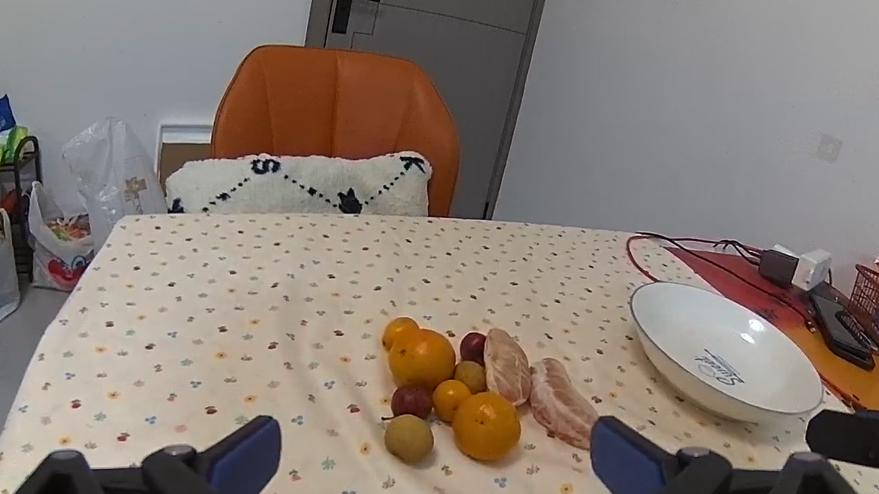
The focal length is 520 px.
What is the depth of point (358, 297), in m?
0.424
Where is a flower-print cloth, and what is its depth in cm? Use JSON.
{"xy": [195, 326], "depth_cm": 34.4}
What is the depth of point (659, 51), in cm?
127.0
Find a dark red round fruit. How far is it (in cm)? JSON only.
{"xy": [473, 341], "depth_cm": 36.7}
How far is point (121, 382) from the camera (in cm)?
27.8
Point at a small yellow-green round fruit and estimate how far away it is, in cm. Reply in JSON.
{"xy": [408, 438], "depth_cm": 27.4}
